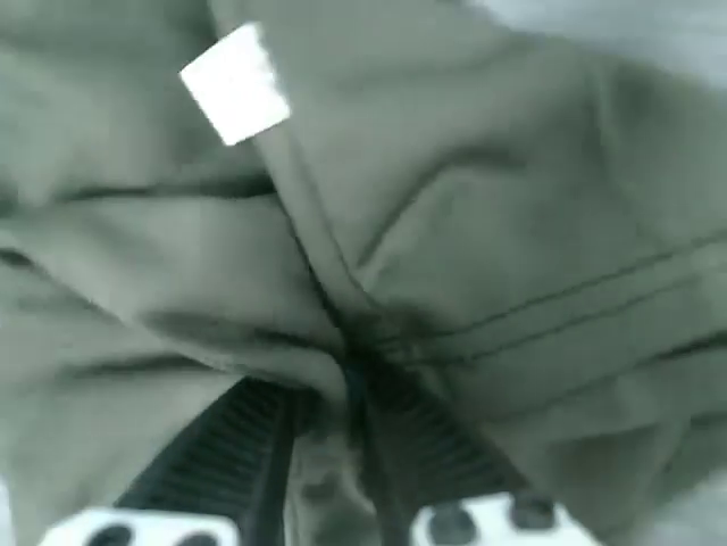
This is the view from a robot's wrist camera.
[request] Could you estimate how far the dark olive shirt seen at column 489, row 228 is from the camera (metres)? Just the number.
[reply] 0.13
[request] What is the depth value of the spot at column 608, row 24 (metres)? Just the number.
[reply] 0.11
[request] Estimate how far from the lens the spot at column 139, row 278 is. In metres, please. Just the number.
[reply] 0.14
